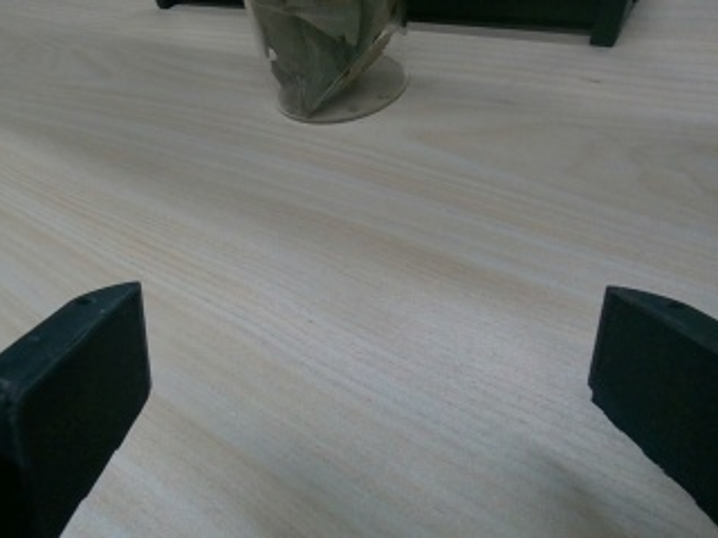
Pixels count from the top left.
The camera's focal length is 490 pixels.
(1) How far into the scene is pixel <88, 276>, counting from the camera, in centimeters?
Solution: 17.0 centimeters
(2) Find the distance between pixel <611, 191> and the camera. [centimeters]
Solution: 16.4 centimeters
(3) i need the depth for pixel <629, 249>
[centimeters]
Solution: 14.7 centimeters
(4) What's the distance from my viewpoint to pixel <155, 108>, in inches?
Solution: 9.6 inches
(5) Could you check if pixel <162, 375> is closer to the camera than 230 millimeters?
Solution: yes
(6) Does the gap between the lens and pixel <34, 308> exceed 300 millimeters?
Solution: no
